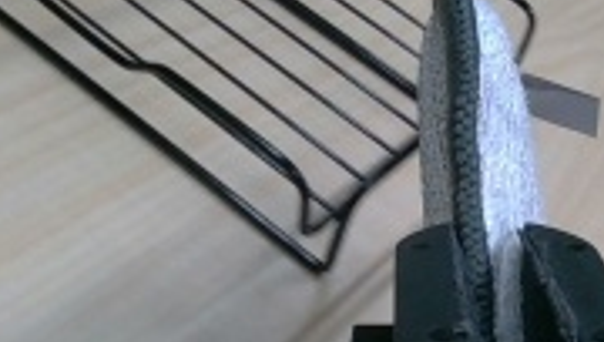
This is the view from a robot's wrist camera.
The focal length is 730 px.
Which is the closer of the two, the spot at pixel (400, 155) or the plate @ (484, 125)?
The plate @ (484, 125).

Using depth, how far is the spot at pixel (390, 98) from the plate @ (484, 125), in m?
0.193 m.

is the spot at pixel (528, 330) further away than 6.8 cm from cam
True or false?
True.

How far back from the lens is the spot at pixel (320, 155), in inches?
11.3 in.

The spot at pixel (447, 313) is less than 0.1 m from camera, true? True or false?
True.

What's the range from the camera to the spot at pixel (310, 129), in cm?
29.8 cm.

